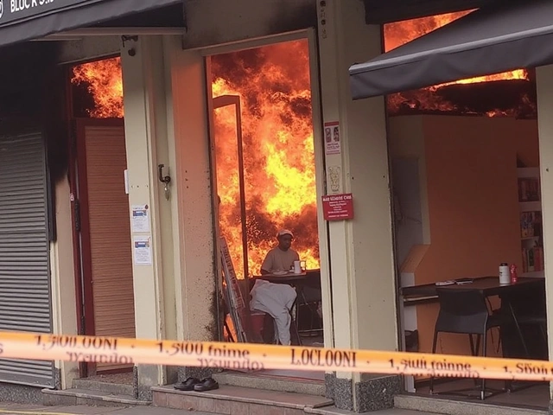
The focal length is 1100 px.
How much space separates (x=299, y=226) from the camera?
12688 millimetres

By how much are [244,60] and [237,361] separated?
577 centimetres

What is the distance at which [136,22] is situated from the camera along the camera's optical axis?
9.96 m

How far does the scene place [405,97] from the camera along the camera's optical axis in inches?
390

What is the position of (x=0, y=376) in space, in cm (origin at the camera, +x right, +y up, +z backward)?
(-308, -188, -1230)

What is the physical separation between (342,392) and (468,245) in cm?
213

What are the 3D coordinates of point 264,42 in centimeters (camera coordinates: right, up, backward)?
(-10, 145, -974)

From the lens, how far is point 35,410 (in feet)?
36.7

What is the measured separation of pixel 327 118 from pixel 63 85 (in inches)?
149

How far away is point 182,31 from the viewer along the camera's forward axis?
33.6 feet

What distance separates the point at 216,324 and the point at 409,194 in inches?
87.7

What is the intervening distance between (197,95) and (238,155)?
126 centimetres

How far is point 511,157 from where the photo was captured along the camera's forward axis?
34.9 feet

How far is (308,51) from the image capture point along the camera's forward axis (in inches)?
390

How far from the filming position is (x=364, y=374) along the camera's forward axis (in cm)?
881

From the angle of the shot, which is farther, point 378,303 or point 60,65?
point 60,65

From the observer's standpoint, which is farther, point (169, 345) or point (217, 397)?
point (217, 397)

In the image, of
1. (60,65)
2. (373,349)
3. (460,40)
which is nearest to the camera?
(460,40)

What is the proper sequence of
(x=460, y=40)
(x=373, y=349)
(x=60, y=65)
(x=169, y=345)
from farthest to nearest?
(x=60, y=65) → (x=373, y=349) → (x=460, y=40) → (x=169, y=345)

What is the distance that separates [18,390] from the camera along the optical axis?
39.5 feet

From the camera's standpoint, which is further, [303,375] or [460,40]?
[303,375]

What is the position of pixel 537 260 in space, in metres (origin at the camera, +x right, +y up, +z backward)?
(2.60, -0.53, -10.98)

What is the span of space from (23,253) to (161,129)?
2.62 meters
